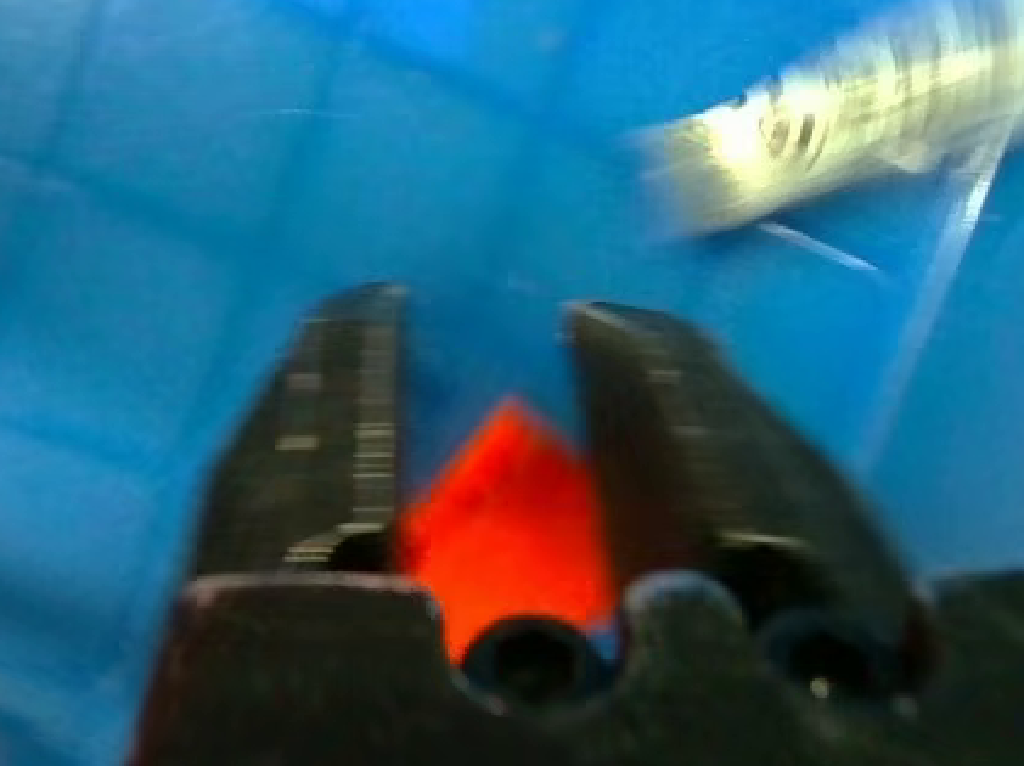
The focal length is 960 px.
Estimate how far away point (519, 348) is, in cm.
11.1
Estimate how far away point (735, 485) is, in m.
0.073
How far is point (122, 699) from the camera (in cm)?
11.1
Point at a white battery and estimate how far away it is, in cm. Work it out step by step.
Location: (974, 64)
Endpoints: (848, 38), (918, 169)
Span in pixels = sqrt((918 - 848)^2 + (169 - 38)^2) = 149 px
Physical span ≈ 1.8 cm
Distance from the camera = focal length * physical span / span in pixels = 960 * 1.8 / 149 = 11.6 cm
